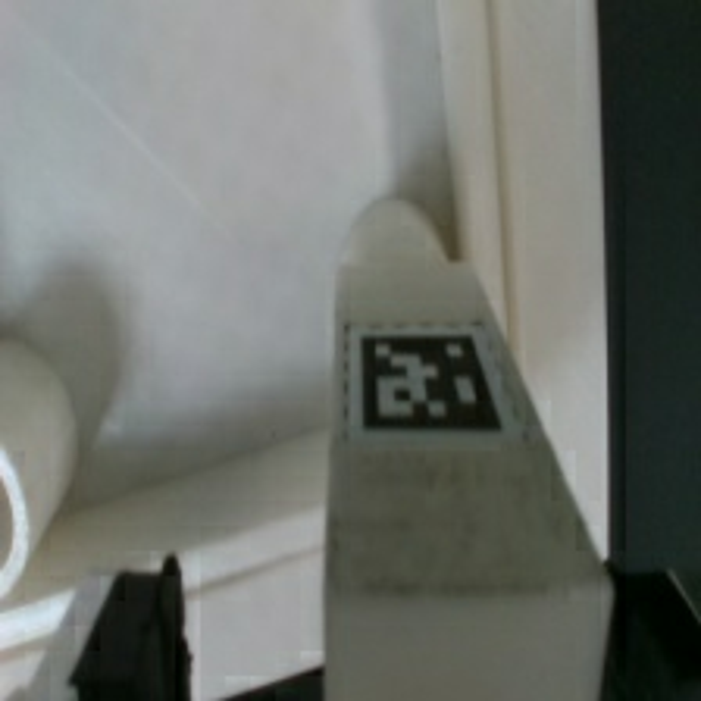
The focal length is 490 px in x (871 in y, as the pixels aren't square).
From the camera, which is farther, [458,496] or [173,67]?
[173,67]

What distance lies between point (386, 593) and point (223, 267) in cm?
9.6

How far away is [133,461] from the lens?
150 millimetres

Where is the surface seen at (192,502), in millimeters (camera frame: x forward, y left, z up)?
(142, 47, -25)

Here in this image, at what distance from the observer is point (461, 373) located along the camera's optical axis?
0.268 feet

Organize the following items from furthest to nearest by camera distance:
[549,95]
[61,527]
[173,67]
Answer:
[61,527]
[173,67]
[549,95]

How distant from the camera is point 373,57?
12.7cm

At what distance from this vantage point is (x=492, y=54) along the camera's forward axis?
0.104 m

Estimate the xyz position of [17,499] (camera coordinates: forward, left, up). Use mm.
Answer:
(125, 85, -22)

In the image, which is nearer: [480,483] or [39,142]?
[480,483]

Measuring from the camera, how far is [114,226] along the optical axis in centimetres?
13.5

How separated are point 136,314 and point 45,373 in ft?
0.094

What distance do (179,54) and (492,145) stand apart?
3.10 inches

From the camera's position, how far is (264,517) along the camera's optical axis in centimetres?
12.9

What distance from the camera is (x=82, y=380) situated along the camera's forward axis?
0.145m

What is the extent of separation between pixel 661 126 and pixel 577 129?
4.6 centimetres

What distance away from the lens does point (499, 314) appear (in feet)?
0.380

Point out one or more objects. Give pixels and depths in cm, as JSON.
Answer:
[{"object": "tagged leg", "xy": [424, 392], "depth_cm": 7.8}]
